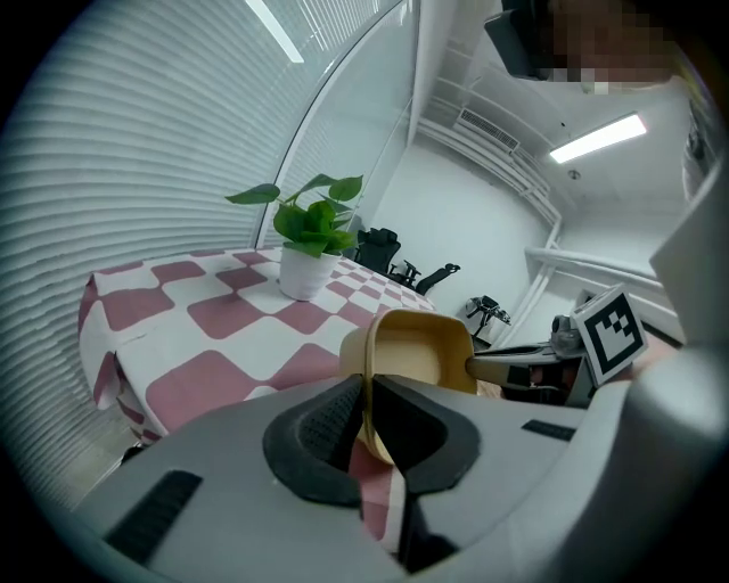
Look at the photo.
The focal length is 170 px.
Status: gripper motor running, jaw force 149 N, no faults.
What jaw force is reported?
The reported jaw force is 149 N.
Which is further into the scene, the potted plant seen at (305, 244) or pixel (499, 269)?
pixel (499, 269)
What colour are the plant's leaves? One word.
Green
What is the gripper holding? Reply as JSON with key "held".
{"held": "an open, empty container"}
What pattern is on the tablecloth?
Wavy checkered pattern
